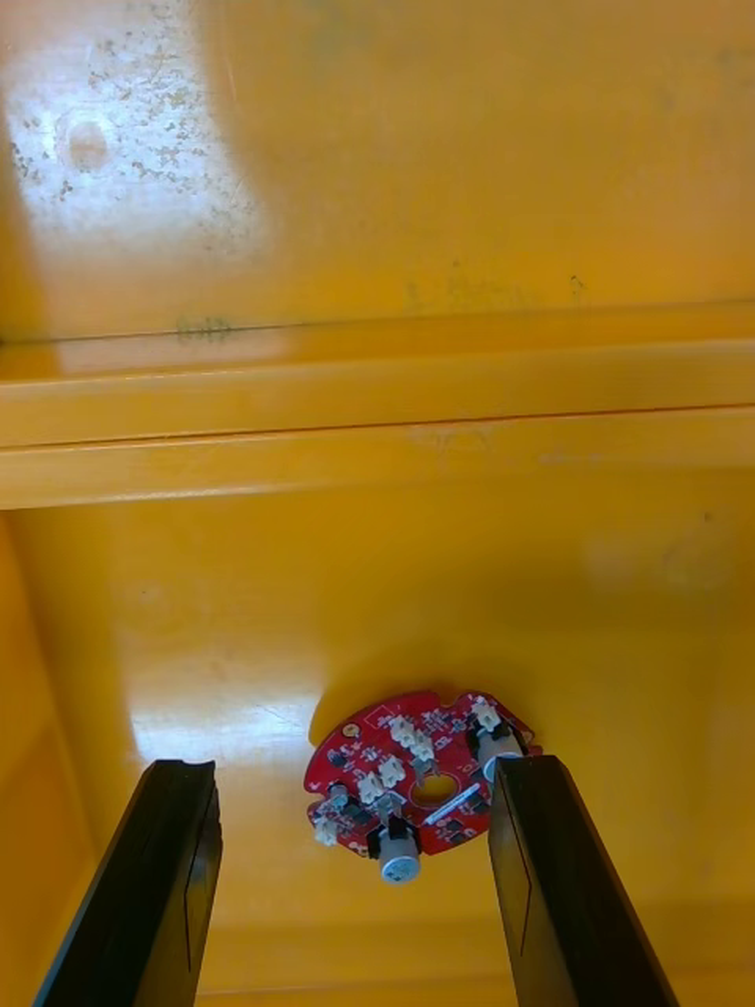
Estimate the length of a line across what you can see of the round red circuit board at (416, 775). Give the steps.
True span ≈ 9.4 cm
Endpoints: (317, 840), (512, 713)
Span in the image = sqrt((512 - 317)^2 + (840 - 713)^2) = 233 px
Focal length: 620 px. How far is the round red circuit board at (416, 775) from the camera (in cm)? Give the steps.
Distance = focal length * true span / span in the image = 620 * 9.4 / 233 = 25.0 cm
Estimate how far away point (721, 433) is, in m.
0.14
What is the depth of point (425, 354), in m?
0.14
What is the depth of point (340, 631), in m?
0.23
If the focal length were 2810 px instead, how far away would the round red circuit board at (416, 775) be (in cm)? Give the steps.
Distance = focal length * true span / span in the image = 2810 * 9.4 / 233 = 113.4 cm
